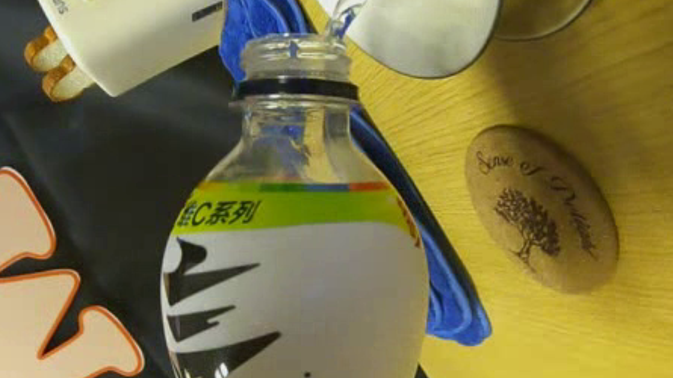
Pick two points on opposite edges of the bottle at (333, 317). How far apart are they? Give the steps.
Actual span ~ 5.2 cm
Edge pixels: (168, 342), (429, 303)
Span in pixels = sqrt((429 - 168)**2 + (342 - 303)**2) = 264 px
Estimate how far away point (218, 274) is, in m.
0.08
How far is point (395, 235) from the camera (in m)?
0.09
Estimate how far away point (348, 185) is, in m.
0.09
